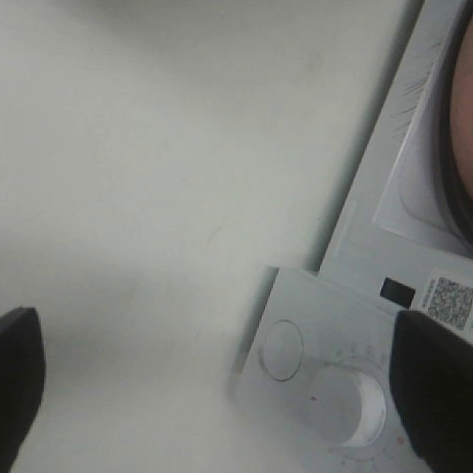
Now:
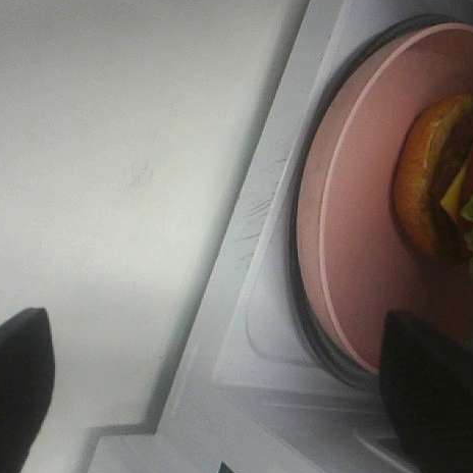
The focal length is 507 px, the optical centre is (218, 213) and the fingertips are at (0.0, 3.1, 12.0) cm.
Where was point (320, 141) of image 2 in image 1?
out of view
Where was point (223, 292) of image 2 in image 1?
[381, 156]
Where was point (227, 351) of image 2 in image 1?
[384, 203]
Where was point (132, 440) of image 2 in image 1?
[302, 271]
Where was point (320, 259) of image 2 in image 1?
out of view
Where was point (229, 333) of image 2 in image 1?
[386, 190]
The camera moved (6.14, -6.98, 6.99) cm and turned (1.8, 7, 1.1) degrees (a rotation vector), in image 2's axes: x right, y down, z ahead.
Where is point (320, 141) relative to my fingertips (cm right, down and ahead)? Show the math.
In image 1: out of view, so can't triangulate
Estimated depth ~ 25.2 cm
Right of the camera = (x - centre x) * depth / focal length = (320 - 218) * 25.2 / 507 = 5.1 cm
Down from the camera = (y - centre y) * depth / focal length = (141 - 213) * 25.2 / 507 = -3.6 cm
Offset = (right, down, depth) - fingertips = (5.1, -3.6, 25.2) - (0.0, 3.1, 12.0) = (5.1, -6.7, 13.2) cm
Between the fingers? no
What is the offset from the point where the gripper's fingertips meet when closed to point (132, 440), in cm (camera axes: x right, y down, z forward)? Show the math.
In image 1: (302, 271)
Lens distortion: small
With the camera's turn undone = (302, 271) rotated by (-1.8, -7, -1.1) degrees = (241, 285)
Shift in y = 285 - 440 = -155 px
Pixels from centre = 285 - 213 = 72 px
Depth = (focal length * move down - pixels from centre * move ahead) / shift = (507 * (-6.98) - 72 * 6.99) / (-155) = (-3538.86 - 503.28) / (-155) = -4042.14 / (-155) = 26.1 cm
Right of the camera = (x - centre x) * depth / focal length = (132 - 218) * 26.1 / 507 = -4.4 cm
Down from the camera = (y - centre y) * depth / focal length = (440 - 213) * 26.1 / 507 = 11.7 cm
Offset = (right, down, depth) - fingertips = (-4.4, 11.7, 26.1) - (0.0, 3.1, 12.0) = (-4.4, 8.6, 14.1) cm
Between the fingers? no
